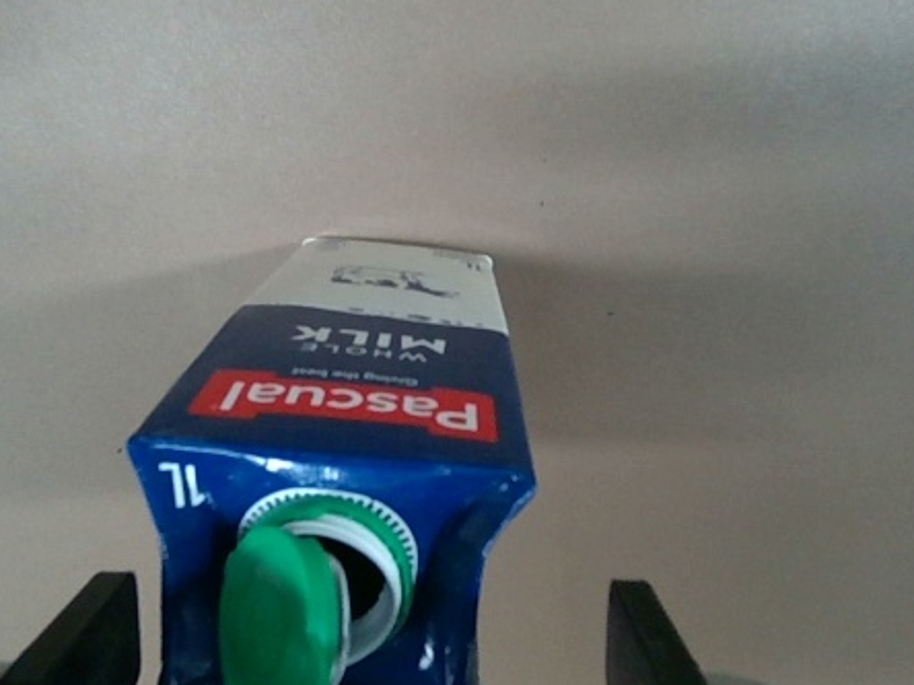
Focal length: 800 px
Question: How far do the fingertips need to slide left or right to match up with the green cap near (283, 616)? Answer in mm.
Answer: 11 mm left

